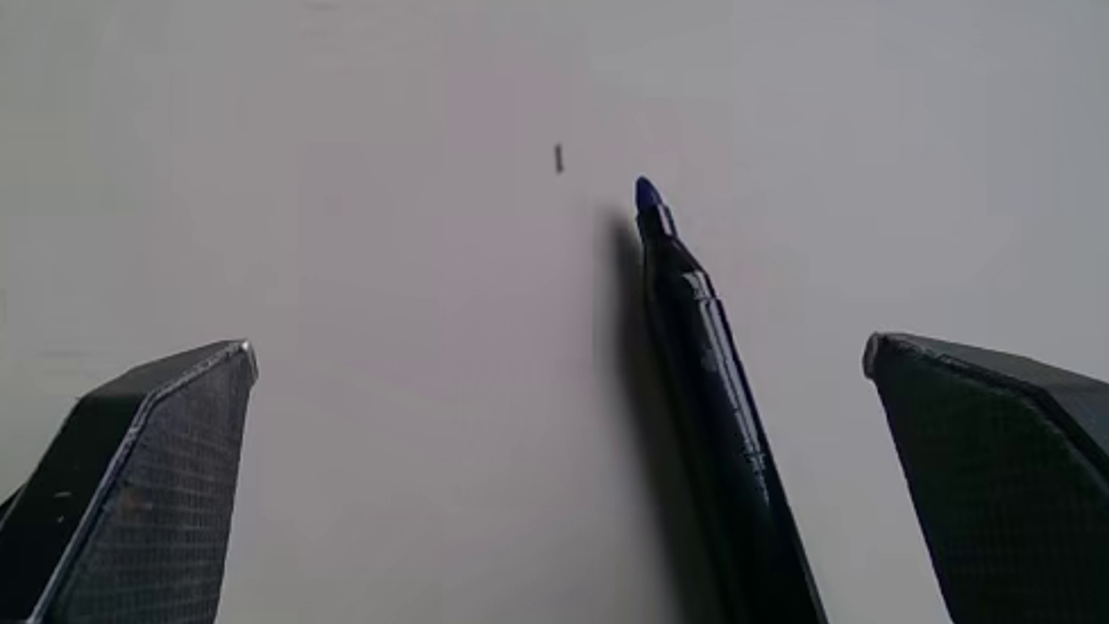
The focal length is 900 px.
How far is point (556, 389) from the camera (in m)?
0.12
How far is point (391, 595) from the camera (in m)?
0.10
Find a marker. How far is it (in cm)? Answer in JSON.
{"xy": [738, 461], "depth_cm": 11.1}
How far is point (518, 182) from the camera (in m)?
0.14
